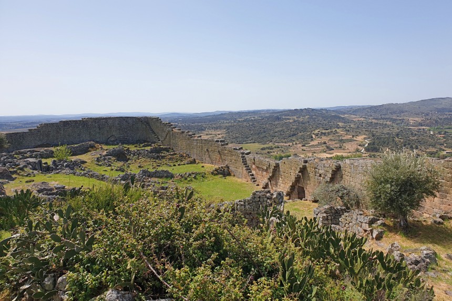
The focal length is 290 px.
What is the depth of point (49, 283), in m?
4.72
